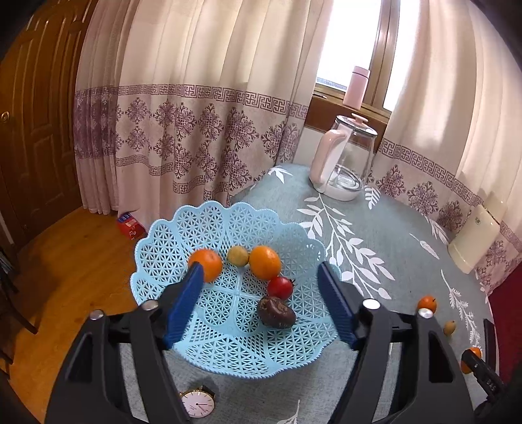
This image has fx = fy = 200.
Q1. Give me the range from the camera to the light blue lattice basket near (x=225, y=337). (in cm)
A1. 16.9 cm.

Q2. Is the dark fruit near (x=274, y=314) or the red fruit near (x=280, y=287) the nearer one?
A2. The dark fruit.

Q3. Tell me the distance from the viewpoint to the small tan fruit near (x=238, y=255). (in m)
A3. 0.244 m.

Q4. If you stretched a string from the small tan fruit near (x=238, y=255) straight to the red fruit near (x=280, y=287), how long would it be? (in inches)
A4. 2.6 in.

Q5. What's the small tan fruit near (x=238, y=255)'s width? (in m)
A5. 0.027 m.

